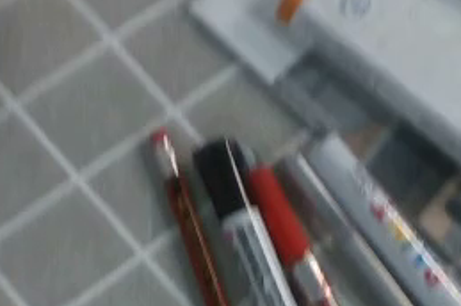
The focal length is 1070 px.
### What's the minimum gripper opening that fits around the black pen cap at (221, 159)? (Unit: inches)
Approximately 0.7 in

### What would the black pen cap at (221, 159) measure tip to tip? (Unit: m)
Approximately 0.028 m

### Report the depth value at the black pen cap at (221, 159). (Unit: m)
Approximately 0.398 m

